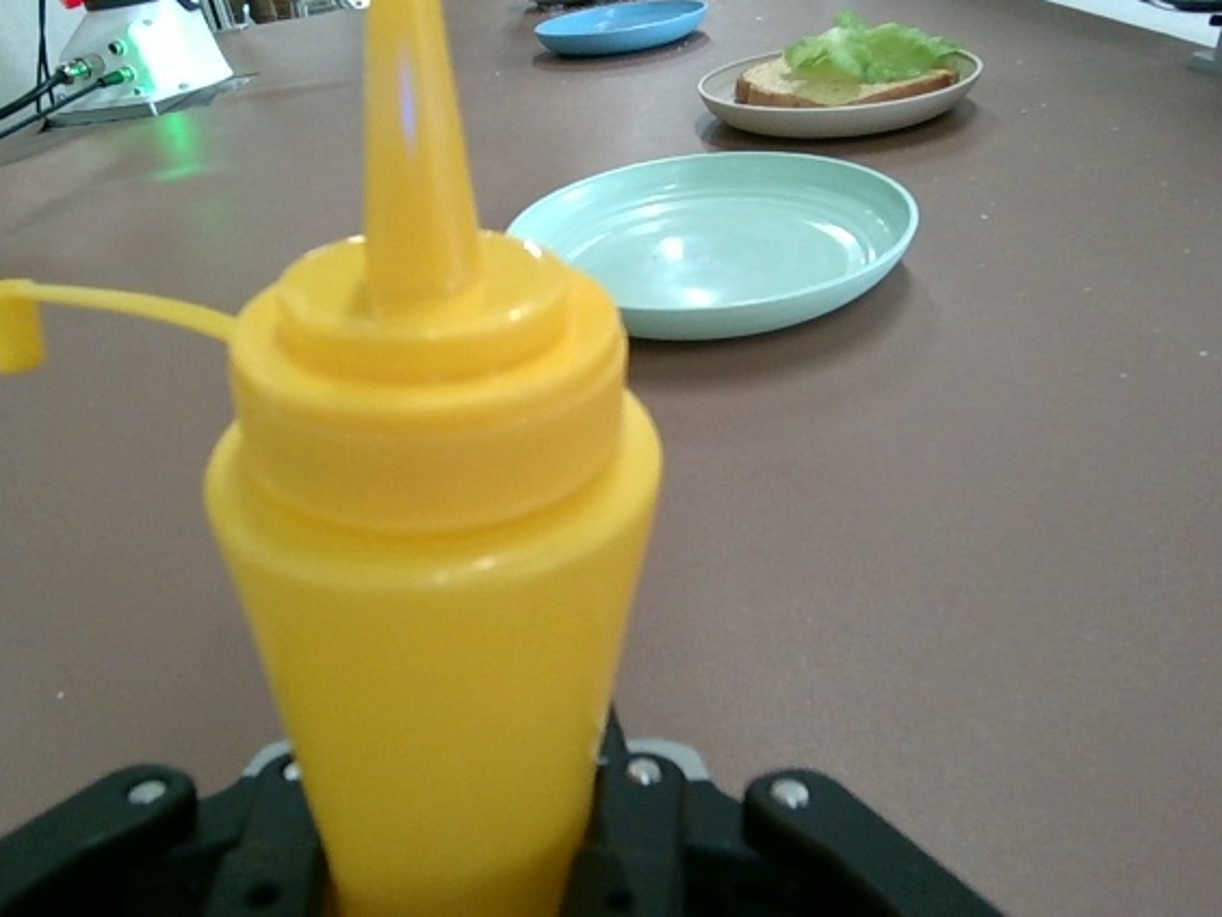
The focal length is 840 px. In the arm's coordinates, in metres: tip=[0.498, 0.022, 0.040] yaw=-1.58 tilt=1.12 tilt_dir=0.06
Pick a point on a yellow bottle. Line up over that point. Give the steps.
Yellow bottle: pixel (432, 478)
Spot straight below the gripper: (534, 836)
Gap right in the image ≈ 0.015 m (measured parallel to the ground, though from here the point appears left of the landing spot)
Gap up in the image ≈ -0.054 m (measured parallel to the ground, though from here the point appears above the landing spot)
Image right, in the arm's axes = (cos(yaw), sin(yaw)) = (cos(-1.58), sin(-1.58)) = (-0.009, -1.000)
Image up, in the arm's axes = (-sin(yaw), cos(yaw)) = (1.000, -0.009)
Move = gap right × image right + gap up × image up = 0.015 × (-0.009, -1.000) + (-0.054) × (1.000, -0.009) = (-0.054, -0.015) m
Goal = tip + move = (0.498, 0.022) + (-0.054, -0.015) = (0.444, 0.007) m
Length of the move = √((-0.054)² + (-0.015)²) = 0.056 m
Lined up before moving (within 0.02 m)? 0.056 ≥ 0.02, so no
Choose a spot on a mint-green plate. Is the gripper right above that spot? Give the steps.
Mint-green plate: pixel (726, 243)
Spot straight below the gripper: (534, 836)
Gap right in the image ≈ 0.102 m
Gap up in the image ≈ 0.299 m
Image right, in the arm's axes = (cos(yaw), sin(yaw)) = (cos(-1.58), sin(-1.58)) = (-0.009, -1.000)
Image up, in the arm's axes = (-sin(yaw), cos(yaw)) = (1.000, -0.009)
Move = gap right × image right + gap up × image up = 0.102 × (-0.009, -1.000) + 0.299 × (1.000, -0.009) = (0.298, -0.105) m
Goal = tip + move = (0.498, 0.022) + (0.298, -0.105) = (0.796, -0.083) m
Length of the move = √(0.298² + (-0.105)²) = 0.316 m
Lined up (within 0.02 m)? 0.316 ≥ 0.02, so no
